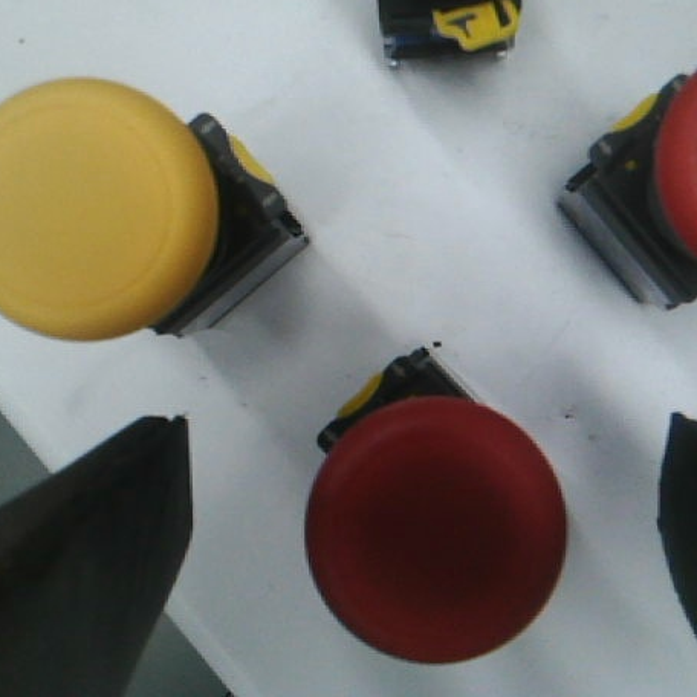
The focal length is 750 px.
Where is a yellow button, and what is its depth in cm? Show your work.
Position in the image: (84, 208)
Edge pixels: (84, 78), (84, 338)
Apparent size = 338 - 78 = 260 px
Real size ≈ 3.7 cm
Distance = focal length × real size / apparent size = 750 × 3.7 / 260 = 10.7 cm
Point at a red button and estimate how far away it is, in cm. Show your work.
Position in the image: (437, 509)
Edge pixels: (377, 647), (494, 414)
Apparent size = √((494 - 377)² + (647 - 414)²) = 261 px
Real size ≈ 3.7 cm
Distance = focal length × real size / apparent size = 750 × 3.7 / 261 = 10.6 cm
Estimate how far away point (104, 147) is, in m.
0.11
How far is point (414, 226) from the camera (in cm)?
18.1
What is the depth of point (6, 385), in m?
0.18
